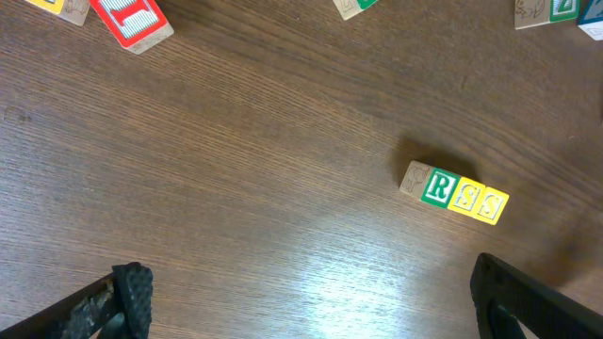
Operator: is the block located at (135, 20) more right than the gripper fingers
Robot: No
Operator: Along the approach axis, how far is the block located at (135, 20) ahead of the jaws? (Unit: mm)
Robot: 120 mm
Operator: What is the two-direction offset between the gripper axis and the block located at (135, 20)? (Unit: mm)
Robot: 93 mm to the left, then 73 mm up
